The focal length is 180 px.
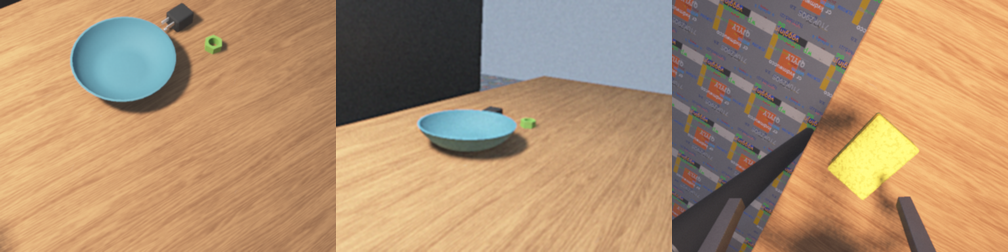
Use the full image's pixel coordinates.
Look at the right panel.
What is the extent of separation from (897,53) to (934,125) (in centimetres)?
8.8

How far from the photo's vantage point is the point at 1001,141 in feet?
0.647

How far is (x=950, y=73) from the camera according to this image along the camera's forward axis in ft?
0.624

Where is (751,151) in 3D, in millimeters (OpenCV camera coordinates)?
(-592, 170, 1180)

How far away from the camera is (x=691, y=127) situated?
121.8 cm

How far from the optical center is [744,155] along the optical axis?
119.7 cm

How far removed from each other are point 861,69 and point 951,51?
0.300 ft

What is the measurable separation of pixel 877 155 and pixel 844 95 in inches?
3.05

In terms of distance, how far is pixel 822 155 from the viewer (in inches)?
9.23

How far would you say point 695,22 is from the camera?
1041 millimetres

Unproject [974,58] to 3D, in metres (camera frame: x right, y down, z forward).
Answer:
(0.133, -0.067, 0.184)

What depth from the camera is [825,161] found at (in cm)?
23.5

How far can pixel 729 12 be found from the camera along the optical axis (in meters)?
0.996

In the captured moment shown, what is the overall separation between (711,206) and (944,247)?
0.441m

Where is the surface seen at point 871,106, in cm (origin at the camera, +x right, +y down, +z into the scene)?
(3.7, -2.2, 21.0)

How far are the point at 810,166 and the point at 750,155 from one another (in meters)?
1.114

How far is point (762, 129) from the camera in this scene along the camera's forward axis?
1129mm
